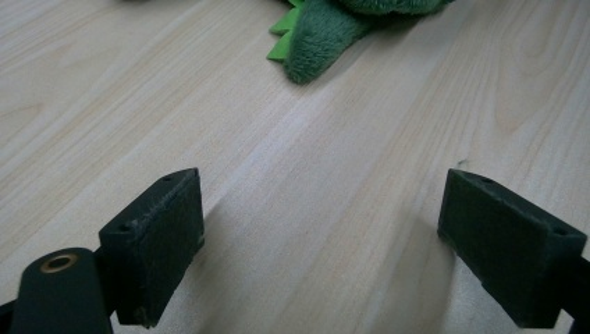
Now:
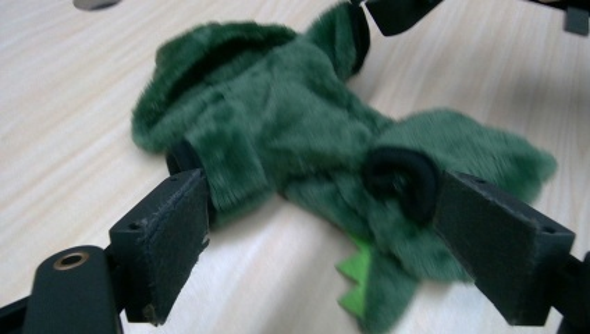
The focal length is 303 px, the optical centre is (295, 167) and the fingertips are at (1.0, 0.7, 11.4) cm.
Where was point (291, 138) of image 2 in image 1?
out of view
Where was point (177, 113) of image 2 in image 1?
out of view
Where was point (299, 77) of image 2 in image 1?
out of view
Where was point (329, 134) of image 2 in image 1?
out of view
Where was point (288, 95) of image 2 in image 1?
out of view
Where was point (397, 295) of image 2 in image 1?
[326, 26]
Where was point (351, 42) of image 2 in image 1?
out of view
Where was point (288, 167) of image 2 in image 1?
out of view
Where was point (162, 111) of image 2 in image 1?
out of view
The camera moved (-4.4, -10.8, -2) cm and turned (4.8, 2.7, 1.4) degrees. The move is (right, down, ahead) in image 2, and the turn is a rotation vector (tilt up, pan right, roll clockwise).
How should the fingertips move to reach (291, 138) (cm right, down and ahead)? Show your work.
Same point in image 1: out of view, so can't triangulate
Estimated depth ≈ 16.2 cm
Right of the camera = (x − centre x) × depth ÷ focal length = (291 − 295) × 16.2 ÷ 303 = -0.2 cm
Down from the camera = (y − centre y) × depth ÷ focal length = (138 − 167) × 16.2 ÷ 303 = -1.6 cm
Offset = (right, down, depth) − fingertips = (-0.2, -1.6, 16.2) − (1.0, 0.7, 11.4) = (-1.2, -2.3, 4.8) cm
If I closed now, would that point be between the fingertips? no
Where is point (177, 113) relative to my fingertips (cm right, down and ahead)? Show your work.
Same point in image 1: out of view, so can't triangulate
Estimated depth ≈ 19.1 cm
Right of the camera = (x − centre x) × depth ÷ focal length = (177 − 295) × 19.1 ÷ 303 = -7.4 cm
Down from the camera = (y − centre y) × depth ÷ focal length = (113 − 167) × 19.1 ÷ 303 = -3.4 cm
Offset = (right, down, depth) − fingertips = (-7.4, -3.4, 19.1) − (1.0, 0.7, 11.4) = (-8.4, -4.1, 7.7) cm
If I closed now, would that point be between the fingertips? no
